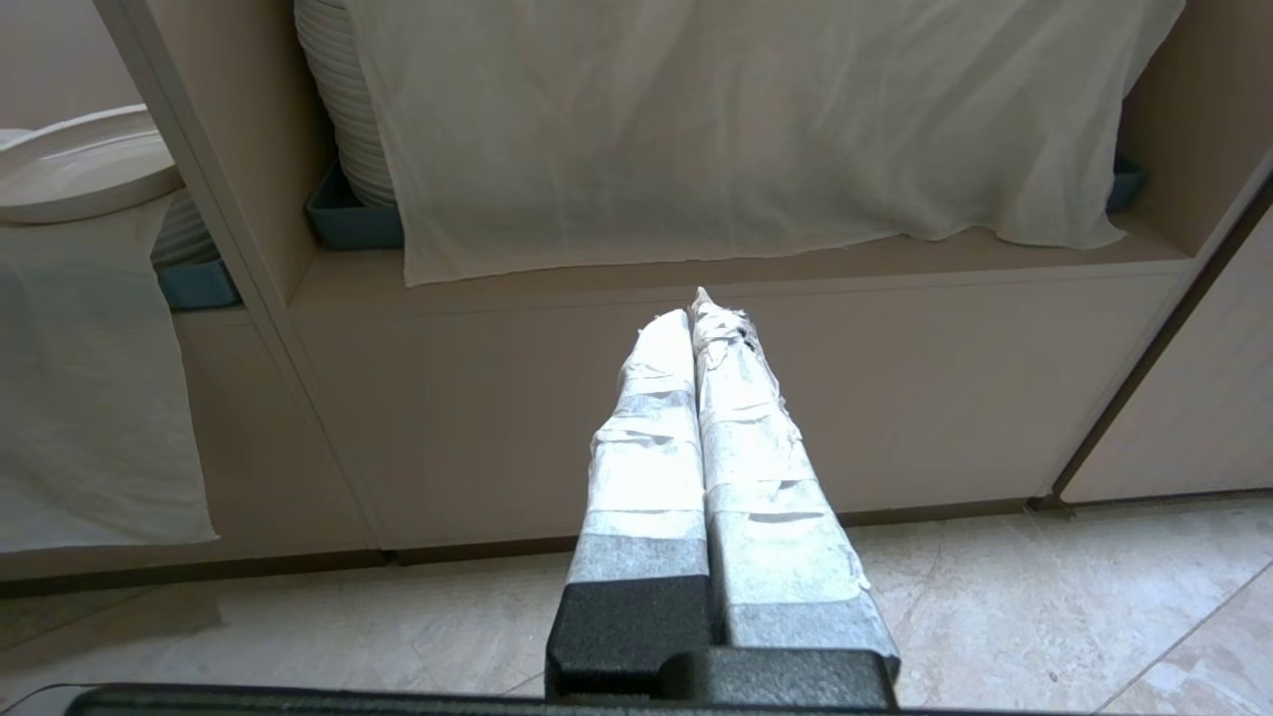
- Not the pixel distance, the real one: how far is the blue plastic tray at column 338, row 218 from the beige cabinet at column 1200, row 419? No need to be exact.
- 950 mm
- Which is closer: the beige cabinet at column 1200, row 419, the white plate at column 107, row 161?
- the white plate
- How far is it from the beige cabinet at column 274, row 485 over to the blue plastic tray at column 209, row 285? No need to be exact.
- 251 mm
